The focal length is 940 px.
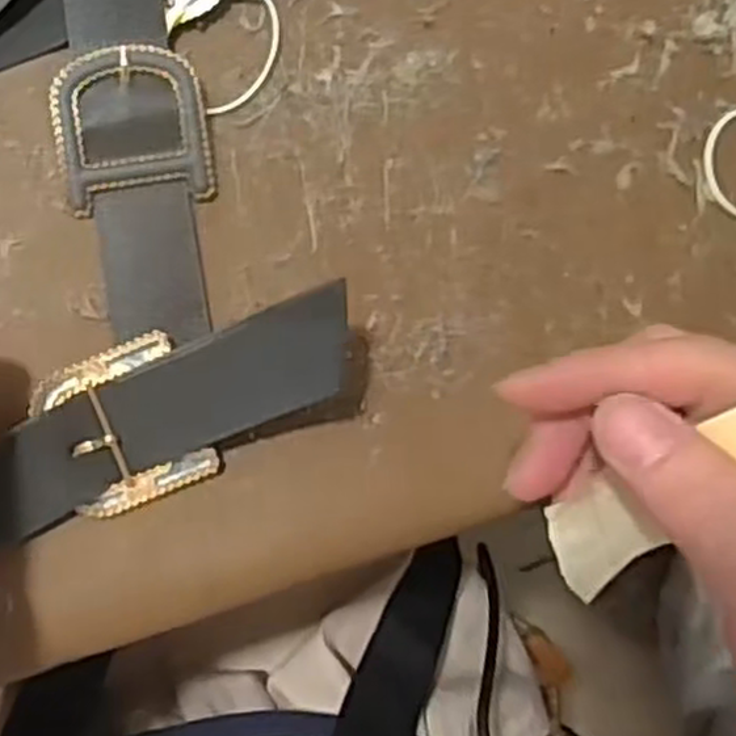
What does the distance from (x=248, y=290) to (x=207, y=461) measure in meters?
0.056

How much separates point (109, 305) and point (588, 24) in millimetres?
191

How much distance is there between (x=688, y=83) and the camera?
1.141 feet

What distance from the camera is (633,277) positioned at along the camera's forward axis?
0.340m

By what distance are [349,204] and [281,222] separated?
0.078ft

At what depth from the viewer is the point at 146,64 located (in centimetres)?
28.1

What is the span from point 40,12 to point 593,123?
7.46 inches

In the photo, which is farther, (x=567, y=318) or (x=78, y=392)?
(x=567, y=318)

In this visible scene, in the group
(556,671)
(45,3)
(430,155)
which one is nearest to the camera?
(45,3)

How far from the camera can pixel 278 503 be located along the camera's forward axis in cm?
29.9

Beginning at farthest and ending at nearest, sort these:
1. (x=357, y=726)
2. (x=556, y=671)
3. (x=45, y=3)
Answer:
1. (x=556, y=671)
2. (x=357, y=726)
3. (x=45, y=3)

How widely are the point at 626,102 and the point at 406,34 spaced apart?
0.268 ft

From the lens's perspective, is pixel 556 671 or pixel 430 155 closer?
pixel 430 155

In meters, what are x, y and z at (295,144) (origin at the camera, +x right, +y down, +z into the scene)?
(-0.024, -0.074, 0.305)

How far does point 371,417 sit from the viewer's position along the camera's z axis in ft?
1.023

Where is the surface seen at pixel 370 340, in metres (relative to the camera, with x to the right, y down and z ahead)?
(-0.001, -0.010, 0.313)

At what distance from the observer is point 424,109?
319 millimetres

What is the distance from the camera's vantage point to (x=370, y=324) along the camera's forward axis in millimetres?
311

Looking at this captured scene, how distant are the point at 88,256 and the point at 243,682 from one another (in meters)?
0.240

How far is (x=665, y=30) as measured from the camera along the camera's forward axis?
344 millimetres

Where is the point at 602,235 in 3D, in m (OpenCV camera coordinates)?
(0.077, -0.046, 0.337)

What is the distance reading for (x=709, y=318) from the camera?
0.348 m

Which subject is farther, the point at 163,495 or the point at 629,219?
the point at 629,219
